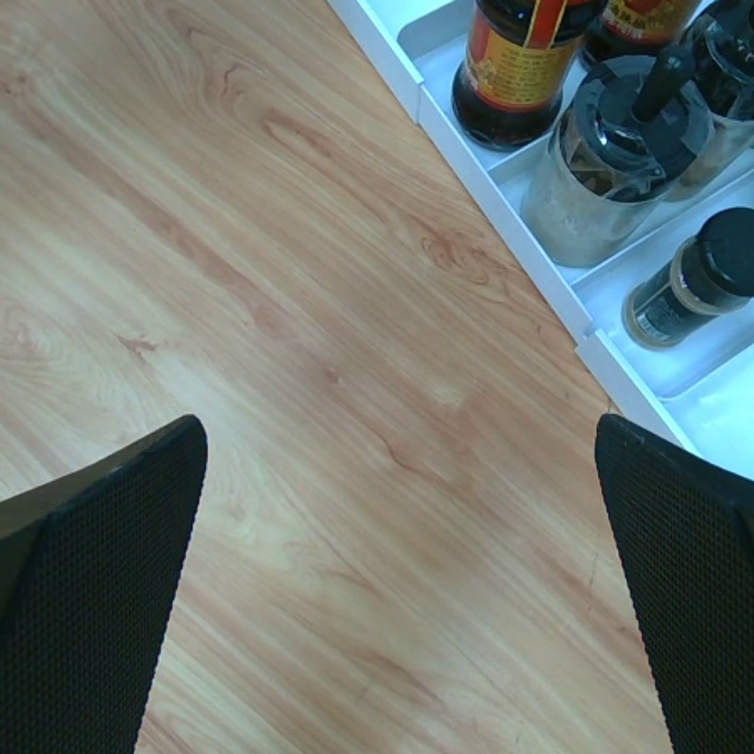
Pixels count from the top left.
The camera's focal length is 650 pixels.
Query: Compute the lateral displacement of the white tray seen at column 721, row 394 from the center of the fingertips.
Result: Right 18.2 cm
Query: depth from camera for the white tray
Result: Approx. 37.1 cm
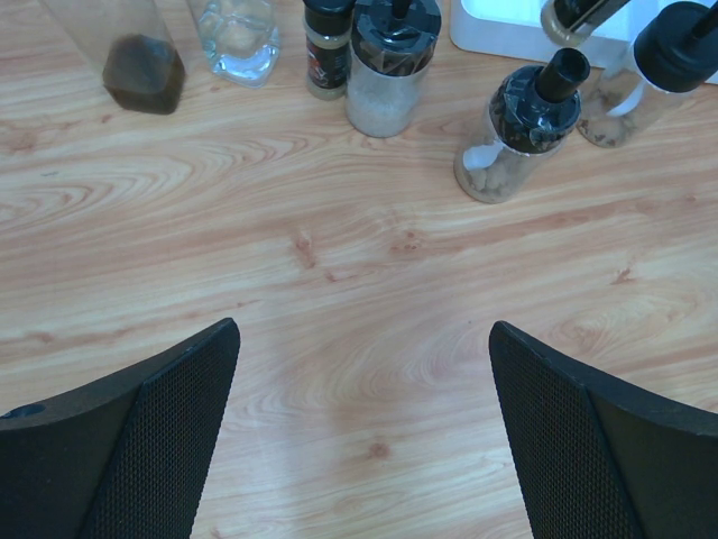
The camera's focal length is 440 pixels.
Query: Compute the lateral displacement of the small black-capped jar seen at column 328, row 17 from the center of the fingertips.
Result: Left 2.7 cm
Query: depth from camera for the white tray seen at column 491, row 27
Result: Approx. 39.2 cm
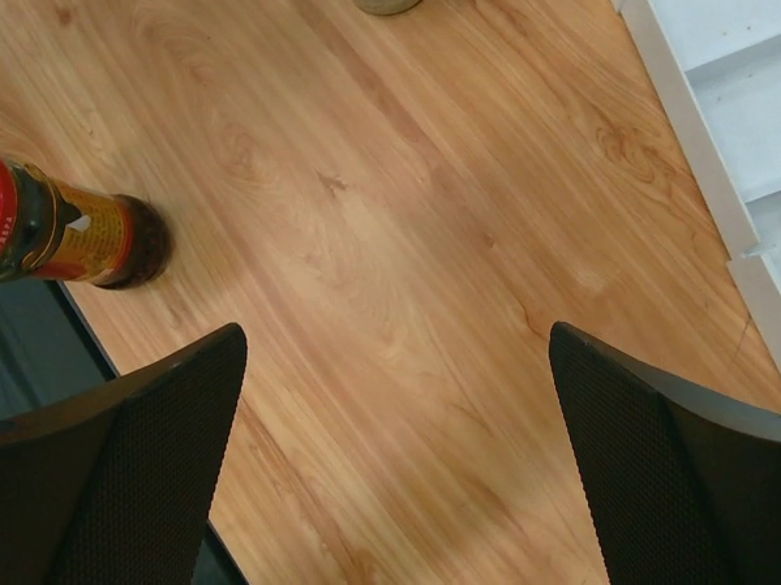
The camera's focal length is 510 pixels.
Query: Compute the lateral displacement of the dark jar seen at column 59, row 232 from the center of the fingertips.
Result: Left 17.8 cm
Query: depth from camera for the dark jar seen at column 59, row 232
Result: Approx. 26.1 cm
